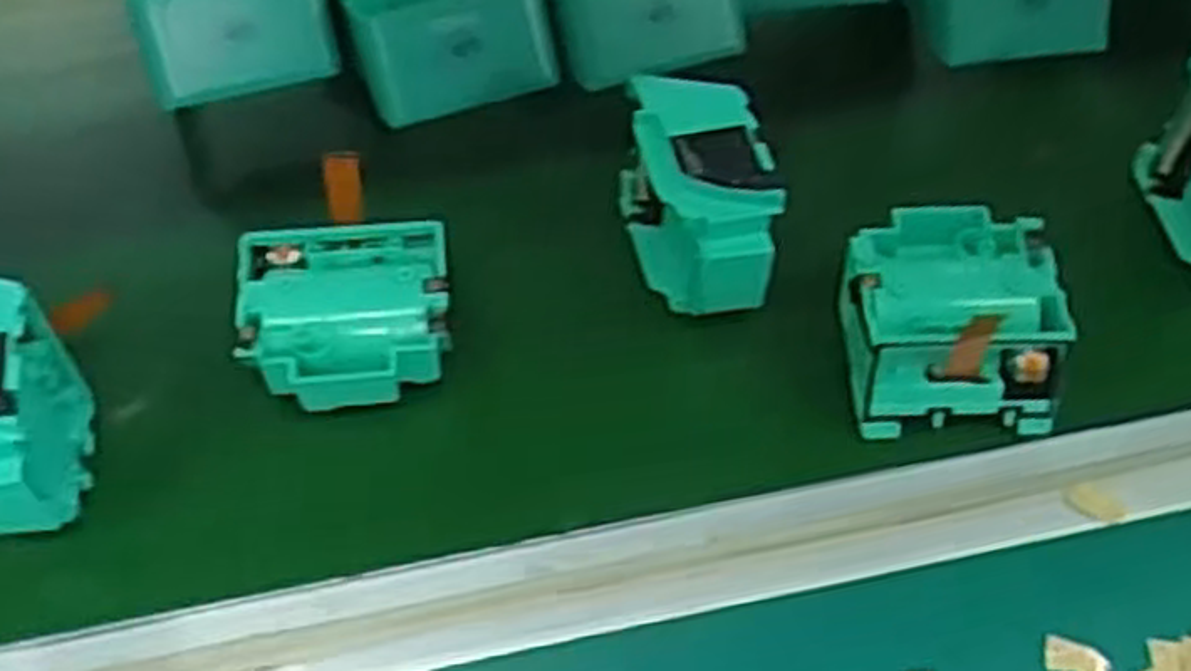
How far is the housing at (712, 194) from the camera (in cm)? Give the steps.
Edges: (702, 80), (702, 315)
Physical span: about 8.9 cm
Apparent span = 315 - 80 = 235 px
Focal length: about 1250 px
Depth = focal length * physical span / apparent span = 1250 * 8.9 / 235 = 47.3 cm
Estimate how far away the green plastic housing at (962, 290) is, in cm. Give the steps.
Edges: (841, 327), (1076, 327)
Physical span: about 8.8 cm
Apparent span = 1076 - 841 = 235 px
Depth = focal length * physical span / apparent span = 1250 * 8.8 / 235 = 46.8 cm
